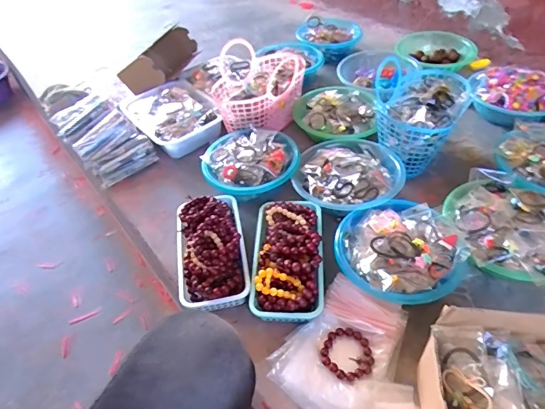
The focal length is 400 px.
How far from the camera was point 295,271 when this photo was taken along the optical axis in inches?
27.49

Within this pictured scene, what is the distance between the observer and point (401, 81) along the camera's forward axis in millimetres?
997

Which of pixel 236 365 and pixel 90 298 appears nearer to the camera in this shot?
pixel 236 365

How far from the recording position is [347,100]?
106.3 cm

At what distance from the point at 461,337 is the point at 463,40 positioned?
105.2 cm

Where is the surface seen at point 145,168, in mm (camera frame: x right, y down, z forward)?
(-337, -94, 1064)

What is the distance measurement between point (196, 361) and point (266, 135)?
641 millimetres

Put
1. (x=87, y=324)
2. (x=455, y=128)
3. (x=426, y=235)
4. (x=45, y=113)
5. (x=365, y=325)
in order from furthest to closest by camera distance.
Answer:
(x=45, y=113)
(x=455, y=128)
(x=87, y=324)
(x=426, y=235)
(x=365, y=325)

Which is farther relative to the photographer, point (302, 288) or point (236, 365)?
point (302, 288)

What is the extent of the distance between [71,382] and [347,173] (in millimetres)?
788

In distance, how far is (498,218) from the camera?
739mm

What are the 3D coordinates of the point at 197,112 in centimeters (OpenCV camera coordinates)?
(-20.1, -24.8, 107.7)

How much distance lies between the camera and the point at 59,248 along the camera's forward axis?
1157mm

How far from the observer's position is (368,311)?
662 millimetres

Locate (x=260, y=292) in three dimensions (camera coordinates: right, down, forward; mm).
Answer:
(-21, 153, 698)

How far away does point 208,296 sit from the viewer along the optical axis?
2.323 feet

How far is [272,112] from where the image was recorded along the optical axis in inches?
39.65

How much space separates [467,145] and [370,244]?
1.642 feet

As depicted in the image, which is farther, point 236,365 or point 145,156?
point 145,156

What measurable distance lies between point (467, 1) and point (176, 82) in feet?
3.090

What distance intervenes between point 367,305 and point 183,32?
943mm

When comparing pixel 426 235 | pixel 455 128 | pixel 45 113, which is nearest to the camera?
pixel 426 235

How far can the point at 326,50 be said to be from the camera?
52.37 inches
